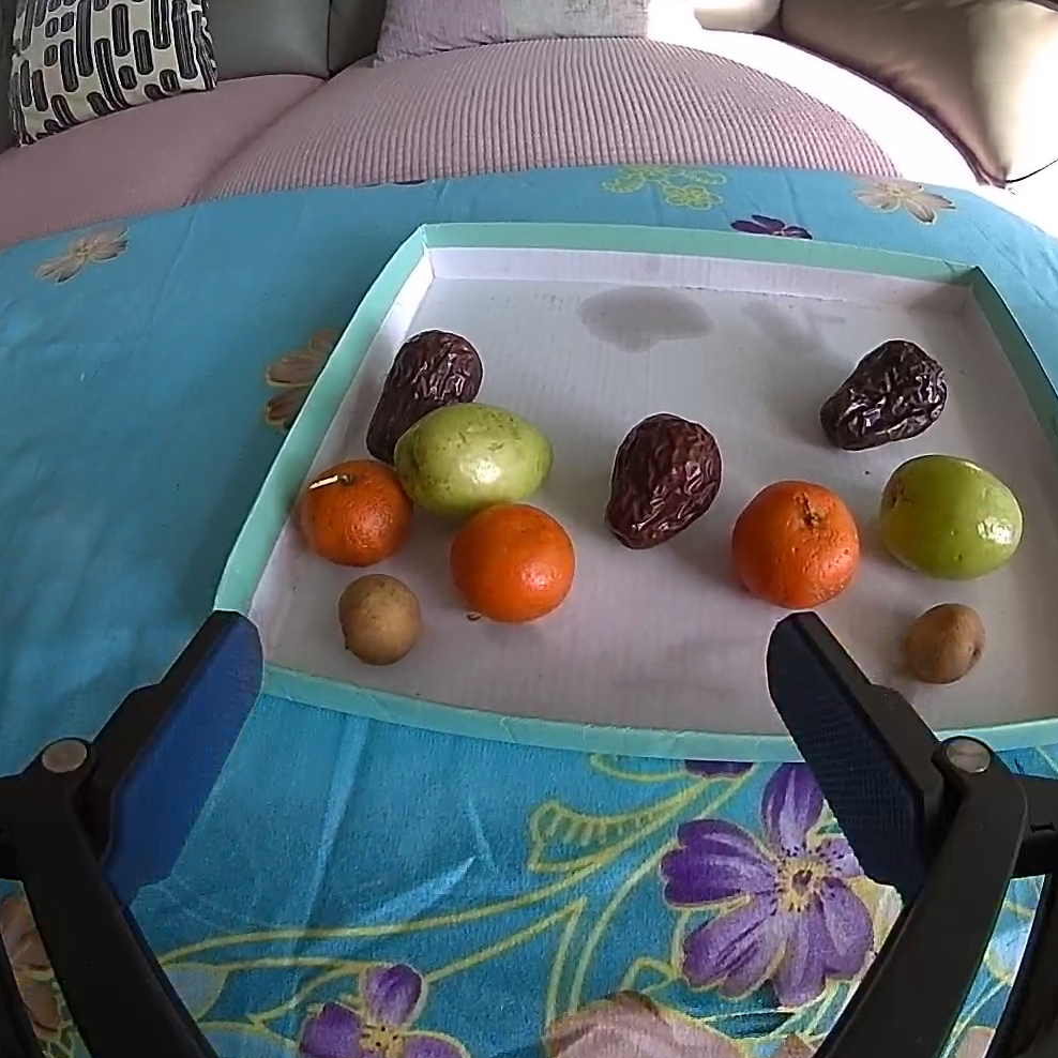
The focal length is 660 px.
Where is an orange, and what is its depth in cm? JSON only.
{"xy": [510, 558], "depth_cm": 17.8}
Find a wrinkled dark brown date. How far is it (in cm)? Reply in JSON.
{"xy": [664, 485], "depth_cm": 19.6}
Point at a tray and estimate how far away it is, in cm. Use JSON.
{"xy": [593, 331], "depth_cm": 29.0}
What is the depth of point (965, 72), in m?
0.446
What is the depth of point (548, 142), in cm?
48.3
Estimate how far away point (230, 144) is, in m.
0.664
